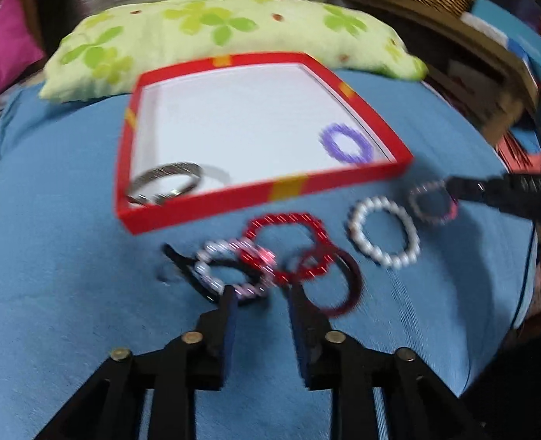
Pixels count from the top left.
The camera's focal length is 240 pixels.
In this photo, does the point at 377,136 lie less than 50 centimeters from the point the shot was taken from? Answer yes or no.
yes
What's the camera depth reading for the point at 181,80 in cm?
29.3 centimeters
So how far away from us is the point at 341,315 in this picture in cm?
14.6 centimeters
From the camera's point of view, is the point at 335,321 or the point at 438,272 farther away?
the point at 438,272
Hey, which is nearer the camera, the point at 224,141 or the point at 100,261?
the point at 100,261
